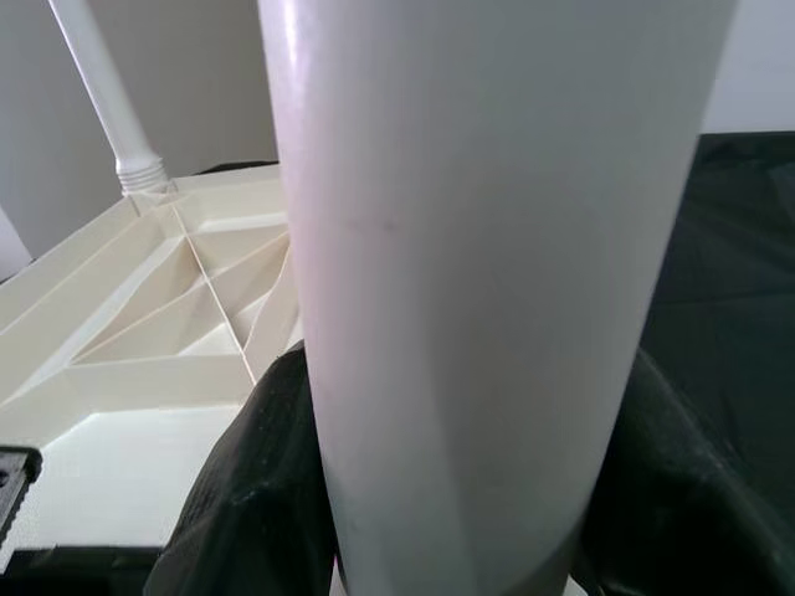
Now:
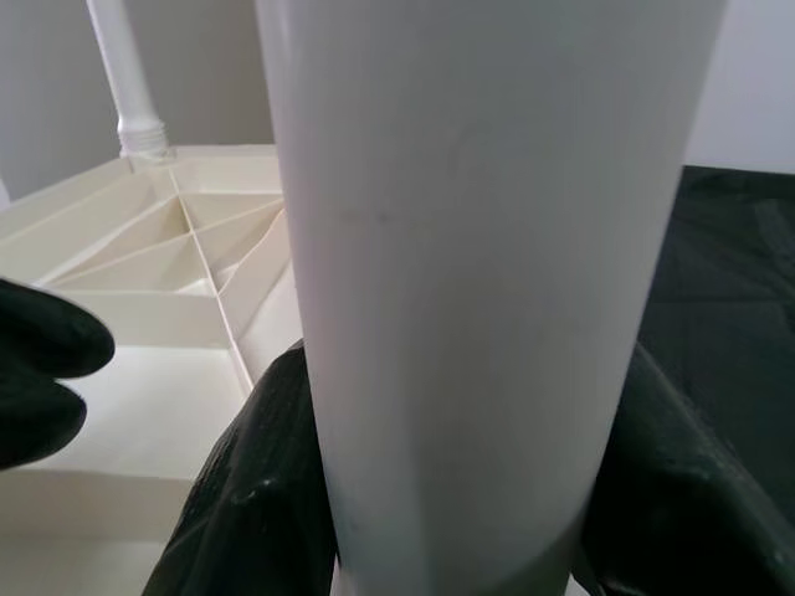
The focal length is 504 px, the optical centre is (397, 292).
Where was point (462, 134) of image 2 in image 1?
out of view
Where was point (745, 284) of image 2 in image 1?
[773, 274]
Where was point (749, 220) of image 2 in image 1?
[769, 197]
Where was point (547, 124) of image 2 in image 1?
out of view
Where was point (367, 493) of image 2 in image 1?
moved
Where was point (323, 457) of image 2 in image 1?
on the gripper
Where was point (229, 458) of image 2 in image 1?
on the gripper
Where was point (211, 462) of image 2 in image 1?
on the gripper
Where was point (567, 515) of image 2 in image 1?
on the gripper
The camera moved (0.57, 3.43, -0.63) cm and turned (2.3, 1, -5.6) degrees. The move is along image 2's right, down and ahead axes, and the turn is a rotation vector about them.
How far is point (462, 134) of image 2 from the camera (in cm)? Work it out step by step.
Same point in image 1: out of view, so can't triangulate
Depth ≈ 4.5 cm
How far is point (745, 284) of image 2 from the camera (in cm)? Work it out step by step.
Same point in image 1: (773, 274)
Lens distortion: small
Corrected for the turn = (773, 274) rotated by (-2.3, -1, 5.6) degrees = (759, 330)
Parallax in y = 330 - 284 = 46 px
Pixels from centre = 330 - 292 = 38 px
Depth = (focal length · move down - pixels from centre · move ahead) / parallax = (504 · 3.43 - 38 · (-0.63)) / 46 = (1728.72 - (-23.94)) / 46 = 1752.66 / 46 = 38.1 cm
